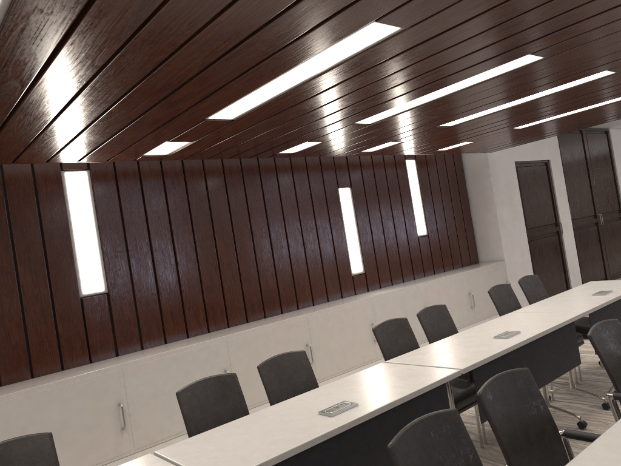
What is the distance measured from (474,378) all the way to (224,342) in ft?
7.96

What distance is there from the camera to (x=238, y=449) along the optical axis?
7.35ft

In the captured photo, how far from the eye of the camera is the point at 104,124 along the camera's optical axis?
316 cm

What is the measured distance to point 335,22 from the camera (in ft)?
7.25

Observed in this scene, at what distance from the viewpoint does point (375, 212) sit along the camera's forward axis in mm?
6777

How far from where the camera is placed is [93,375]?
159 inches

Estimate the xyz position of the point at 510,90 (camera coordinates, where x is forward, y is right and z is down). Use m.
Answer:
(3.95, 1.47, -1.05)

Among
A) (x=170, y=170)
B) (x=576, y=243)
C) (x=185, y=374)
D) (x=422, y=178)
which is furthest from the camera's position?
(x=576, y=243)

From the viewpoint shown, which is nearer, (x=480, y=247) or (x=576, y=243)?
(x=480, y=247)

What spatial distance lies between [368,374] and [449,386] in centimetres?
53

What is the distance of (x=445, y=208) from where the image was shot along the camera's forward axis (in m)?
7.71

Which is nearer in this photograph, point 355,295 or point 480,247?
point 355,295

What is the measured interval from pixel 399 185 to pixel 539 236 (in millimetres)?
2965

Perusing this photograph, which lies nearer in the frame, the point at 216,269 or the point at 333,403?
the point at 333,403

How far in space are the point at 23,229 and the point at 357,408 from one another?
10.2 ft

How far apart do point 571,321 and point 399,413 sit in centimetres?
183

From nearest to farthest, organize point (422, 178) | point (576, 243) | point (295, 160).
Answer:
point (295, 160)
point (422, 178)
point (576, 243)

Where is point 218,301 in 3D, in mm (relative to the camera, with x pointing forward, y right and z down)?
(5226, -899, 661)

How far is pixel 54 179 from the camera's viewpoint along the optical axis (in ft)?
14.5

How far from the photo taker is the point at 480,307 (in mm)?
7259

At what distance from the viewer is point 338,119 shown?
13.1 feet

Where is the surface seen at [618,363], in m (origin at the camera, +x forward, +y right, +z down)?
(2.74, 1.57, 0.66)

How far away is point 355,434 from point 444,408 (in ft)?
2.13
